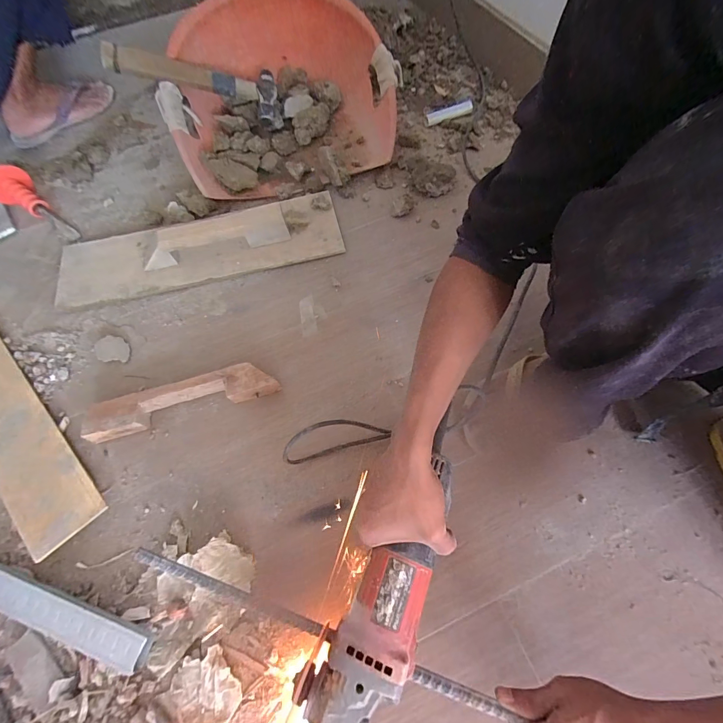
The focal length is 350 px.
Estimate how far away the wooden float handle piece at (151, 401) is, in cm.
51.5
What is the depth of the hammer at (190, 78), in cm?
66.8
